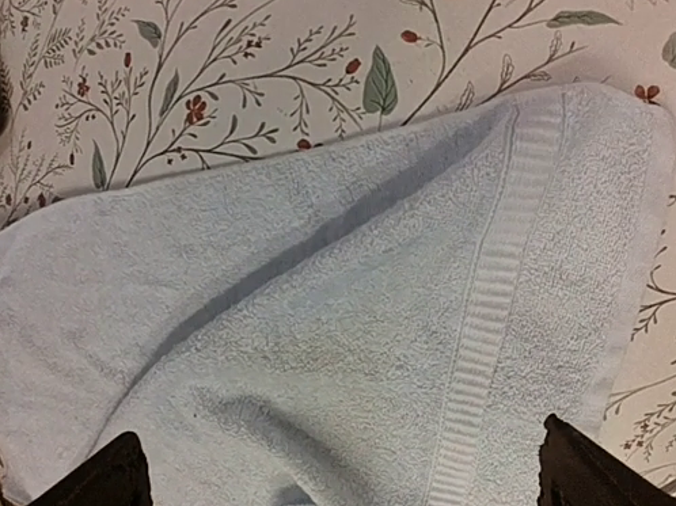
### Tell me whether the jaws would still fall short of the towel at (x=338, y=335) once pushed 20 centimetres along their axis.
no

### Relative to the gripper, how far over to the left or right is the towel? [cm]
0.1 to the left

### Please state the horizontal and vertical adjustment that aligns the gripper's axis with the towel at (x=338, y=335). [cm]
0.1 to the left, 6.4 down

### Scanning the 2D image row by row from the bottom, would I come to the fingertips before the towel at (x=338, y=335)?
yes

